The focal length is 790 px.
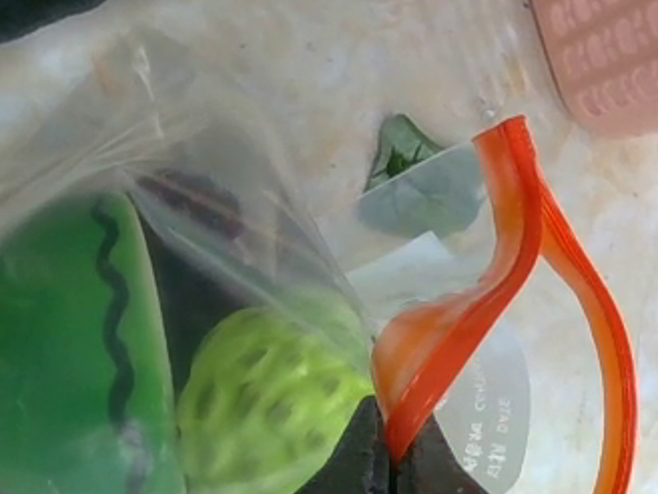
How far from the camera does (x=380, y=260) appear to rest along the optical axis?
37.7 centimetres

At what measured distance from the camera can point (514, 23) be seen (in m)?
0.41

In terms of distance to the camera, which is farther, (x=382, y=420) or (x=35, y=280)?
(x=35, y=280)

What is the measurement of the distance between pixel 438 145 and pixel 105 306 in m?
0.21

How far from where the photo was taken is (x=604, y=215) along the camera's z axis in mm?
422

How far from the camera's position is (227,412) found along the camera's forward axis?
0.24 m

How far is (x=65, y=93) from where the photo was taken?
0.34 meters

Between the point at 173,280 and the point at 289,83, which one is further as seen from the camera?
the point at 289,83

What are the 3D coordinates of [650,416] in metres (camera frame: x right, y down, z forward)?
(0.182, 0.095, 0.423)

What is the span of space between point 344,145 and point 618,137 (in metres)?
0.15

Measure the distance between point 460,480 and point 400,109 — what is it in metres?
0.30

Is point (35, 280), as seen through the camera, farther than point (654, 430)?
No

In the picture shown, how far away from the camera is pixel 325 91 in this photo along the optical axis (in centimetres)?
37.7

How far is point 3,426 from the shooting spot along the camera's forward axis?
227mm

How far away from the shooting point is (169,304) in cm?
25.0

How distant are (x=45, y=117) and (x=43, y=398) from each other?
5.88 inches

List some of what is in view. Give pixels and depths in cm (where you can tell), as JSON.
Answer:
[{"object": "thin red-orange zipper strip", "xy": [544, 250]}, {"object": "clear flexible plastic zip-top bag", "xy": [165, 139]}, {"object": "bumpy round green ball", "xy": [259, 410], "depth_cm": 24.0}]

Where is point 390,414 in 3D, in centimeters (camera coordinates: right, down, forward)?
(1.0, 2.7, 12.5)
